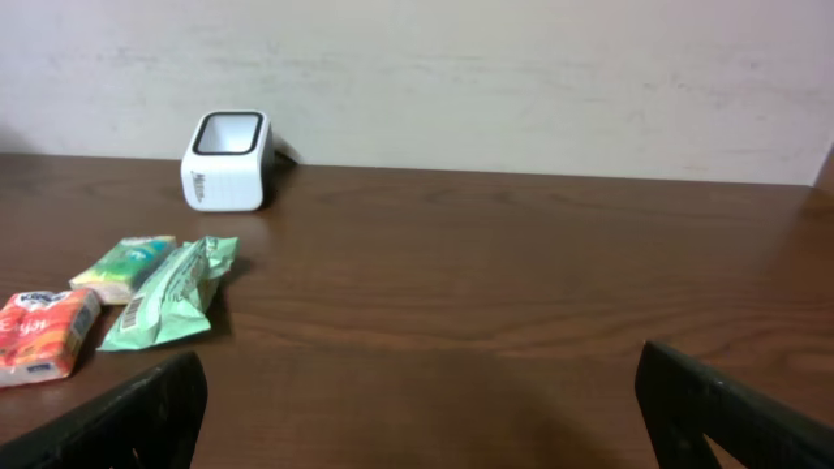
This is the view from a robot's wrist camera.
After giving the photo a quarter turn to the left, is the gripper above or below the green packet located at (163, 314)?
above

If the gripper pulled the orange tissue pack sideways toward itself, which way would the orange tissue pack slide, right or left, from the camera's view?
right

